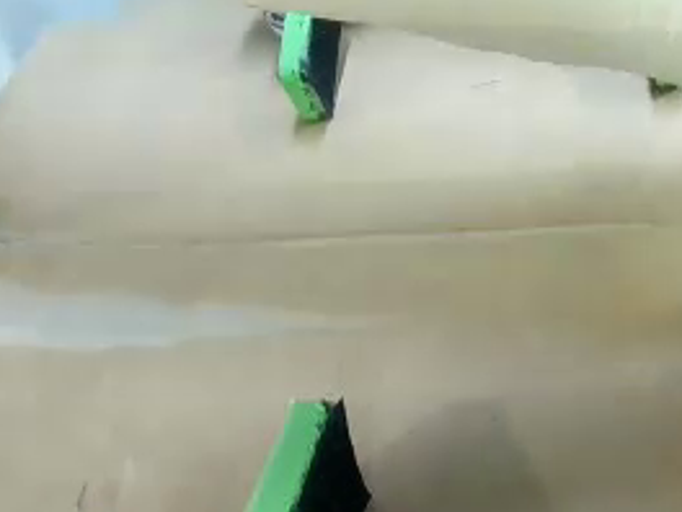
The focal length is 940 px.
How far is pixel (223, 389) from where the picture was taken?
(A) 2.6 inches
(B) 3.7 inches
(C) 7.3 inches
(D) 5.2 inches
C
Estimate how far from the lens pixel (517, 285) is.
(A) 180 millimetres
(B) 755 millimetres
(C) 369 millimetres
A
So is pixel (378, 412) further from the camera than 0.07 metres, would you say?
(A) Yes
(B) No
A
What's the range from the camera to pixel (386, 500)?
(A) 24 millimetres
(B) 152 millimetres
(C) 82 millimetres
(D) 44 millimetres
B
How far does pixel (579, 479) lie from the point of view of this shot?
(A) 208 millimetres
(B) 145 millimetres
B
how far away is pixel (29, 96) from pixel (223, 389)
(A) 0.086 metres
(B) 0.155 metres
B
